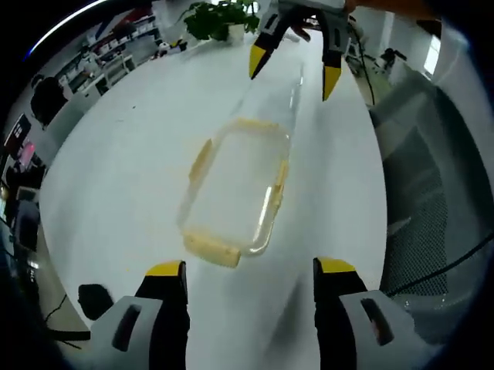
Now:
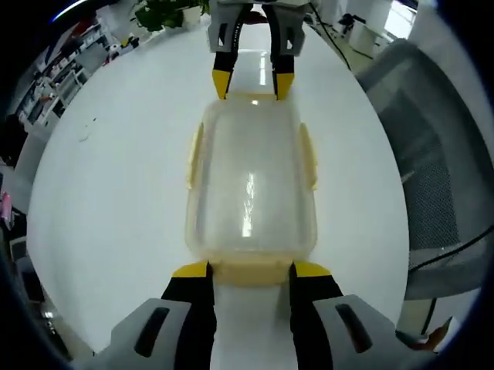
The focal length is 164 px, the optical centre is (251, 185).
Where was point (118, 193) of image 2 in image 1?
[138, 169]
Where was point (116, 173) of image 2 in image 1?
[141, 153]
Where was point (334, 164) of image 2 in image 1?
[314, 183]
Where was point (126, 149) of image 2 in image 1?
[153, 138]
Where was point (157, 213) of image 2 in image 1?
[162, 189]
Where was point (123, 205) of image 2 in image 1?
[139, 178]
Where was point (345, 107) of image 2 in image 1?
[345, 136]
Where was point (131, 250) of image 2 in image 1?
[134, 212]
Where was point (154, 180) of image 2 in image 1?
[168, 166]
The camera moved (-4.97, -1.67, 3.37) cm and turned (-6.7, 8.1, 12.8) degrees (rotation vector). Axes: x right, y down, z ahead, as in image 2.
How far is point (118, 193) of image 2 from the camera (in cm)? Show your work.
Same point in image 1: (138, 169)
Lens distortion: too large to triangulate
Estimated depth ~ 16.2 cm
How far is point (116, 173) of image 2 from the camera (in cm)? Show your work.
Same point in image 1: (141, 153)
Lens distortion: too large to triangulate
Estimated depth ~ 17.3 cm
